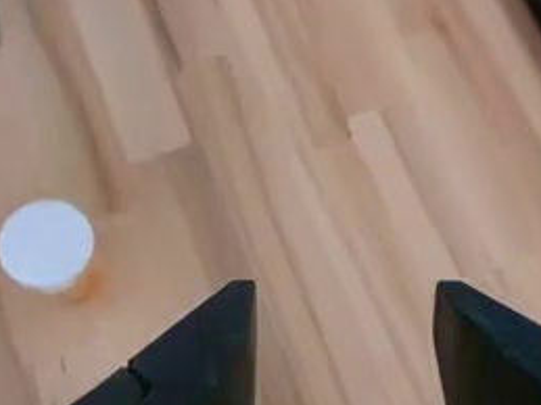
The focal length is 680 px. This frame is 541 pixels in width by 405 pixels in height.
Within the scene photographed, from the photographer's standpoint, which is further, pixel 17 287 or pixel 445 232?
pixel 445 232

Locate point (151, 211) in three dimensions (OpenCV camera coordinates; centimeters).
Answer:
(-7.1, 0.6, 41.1)

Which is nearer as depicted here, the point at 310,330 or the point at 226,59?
the point at 310,330

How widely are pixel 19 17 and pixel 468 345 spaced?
16.59 inches

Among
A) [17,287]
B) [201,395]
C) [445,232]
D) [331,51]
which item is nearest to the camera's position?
[201,395]

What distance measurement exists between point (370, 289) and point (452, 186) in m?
0.086

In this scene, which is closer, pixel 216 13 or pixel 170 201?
pixel 170 201

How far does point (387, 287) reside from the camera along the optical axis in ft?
1.337

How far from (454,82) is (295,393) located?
0.741ft

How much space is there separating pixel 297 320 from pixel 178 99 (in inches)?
6.19

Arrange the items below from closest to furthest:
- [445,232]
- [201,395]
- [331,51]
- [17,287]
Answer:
[201,395] → [17,287] → [445,232] → [331,51]

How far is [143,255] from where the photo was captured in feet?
1.322

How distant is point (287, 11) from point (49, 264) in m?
0.234

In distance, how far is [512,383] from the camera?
77mm

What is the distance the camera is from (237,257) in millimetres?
406

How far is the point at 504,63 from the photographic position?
17.90 inches

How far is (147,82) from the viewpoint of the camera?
434 millimetres

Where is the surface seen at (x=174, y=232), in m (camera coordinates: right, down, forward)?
(-0.057, 0.018, 0.408)

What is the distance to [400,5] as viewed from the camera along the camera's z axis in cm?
46.2

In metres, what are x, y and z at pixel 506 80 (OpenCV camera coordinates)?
(0.159, -0.082, 0.451)

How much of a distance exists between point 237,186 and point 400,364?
0.143m

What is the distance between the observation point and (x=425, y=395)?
0.391 meters

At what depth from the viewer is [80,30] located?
0.441 m
